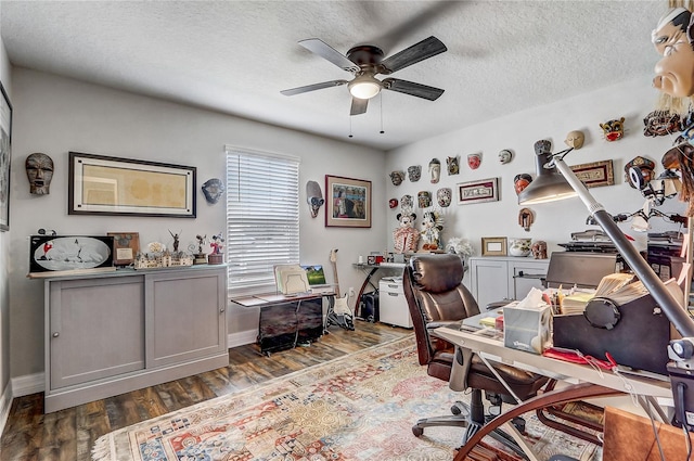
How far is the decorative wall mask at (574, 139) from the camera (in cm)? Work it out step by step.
Edges: (564, 139), (585, 139)
Physical size ≈ 21.0 cm
Size in pixels = 585 − 564 = 21 px
Focal length ≈ 330 px
Distance = focal length × physical size ÷ size in pixels = 330 × 21.0 ÷ 21 = 330.0 cm
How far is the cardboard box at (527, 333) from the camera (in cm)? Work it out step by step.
Edges: (527, 307), (527, 352)
Physical size ≈ 17.1 cm
Size in pixels = 352 − 307 = 45 px
Distance = focal length × physical size ÷ size in pixels = 330 × 17.1 ÷ 45 = 125.4 cm
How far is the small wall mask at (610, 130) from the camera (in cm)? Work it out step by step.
Edges: (599, 125), (624, 125)
Physical size ≈ 24.0 cm
Size in pixels = 624 − 599 = 25 px
Distance = focal length × physical size ÷ size in pixels = 330 × 24.0 ÷ 25 = 316.8 cm
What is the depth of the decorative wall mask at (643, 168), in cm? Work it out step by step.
Edges: (635, 156), (635, 188)
Physical size ≈ 28.3 cm
Size in pixels = 188 − 156 = 32 px
Distance = focal length × physical size ÷ size in pixels = 330 × 28.3 ÷ 32 = 291.8 cm
